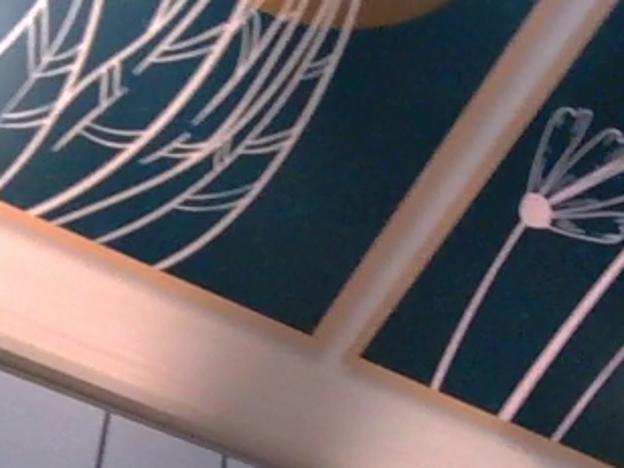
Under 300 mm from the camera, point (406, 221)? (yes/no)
No.
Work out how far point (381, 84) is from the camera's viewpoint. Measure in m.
0.540
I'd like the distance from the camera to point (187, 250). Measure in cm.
57.4
